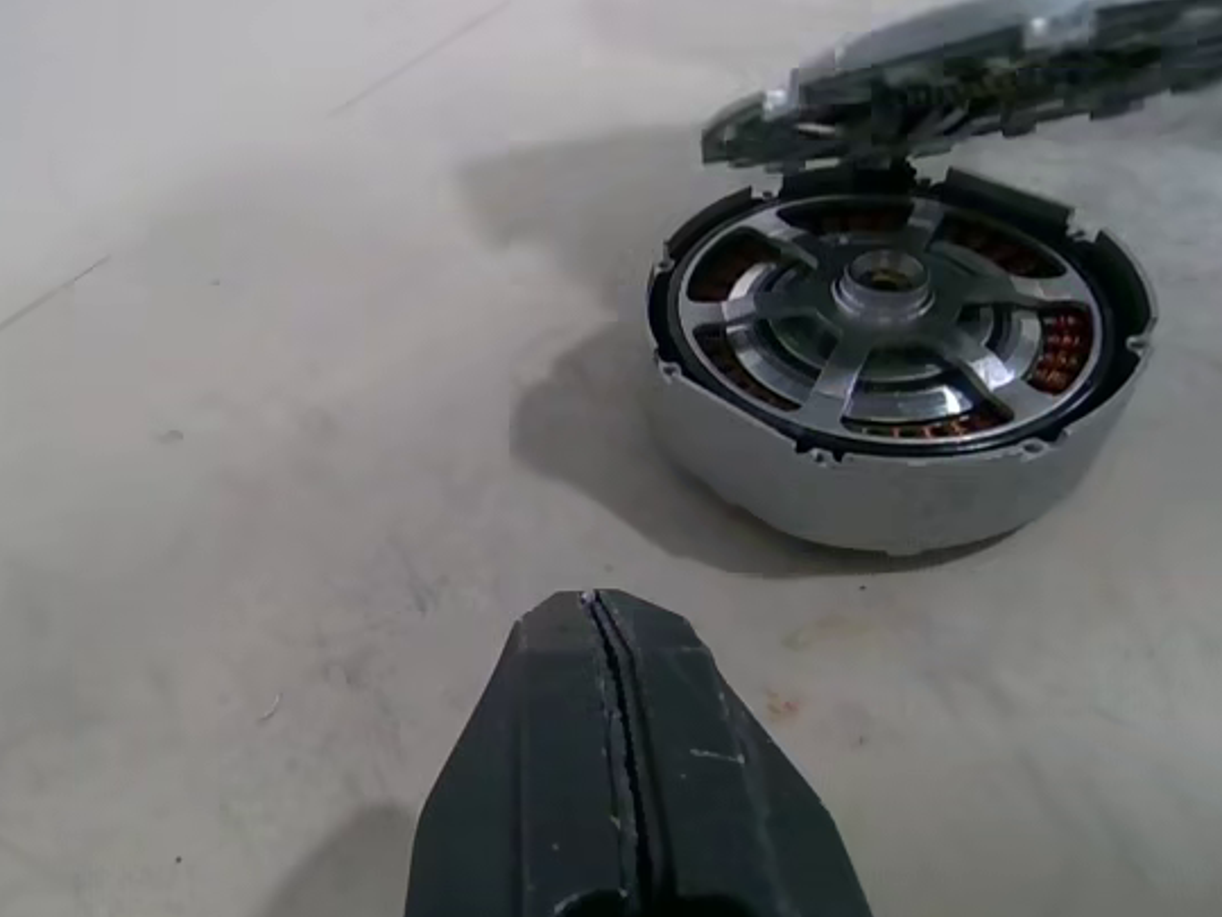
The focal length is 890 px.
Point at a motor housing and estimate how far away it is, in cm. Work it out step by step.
Pixel: (849, 458)
Edges: (655, 360), (1146, 360)
Apparent size = 1146 - 655 = 491 px
Actual size: about 8.6 cm
Depth = focal length * actual size / apparent size = 890 * 8.6 / 491 = 15.6 cm
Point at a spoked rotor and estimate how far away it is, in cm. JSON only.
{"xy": [867, 315], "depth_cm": 16.8}
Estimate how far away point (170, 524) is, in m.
0.20
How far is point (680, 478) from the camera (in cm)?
19.1
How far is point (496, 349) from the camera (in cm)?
22.6
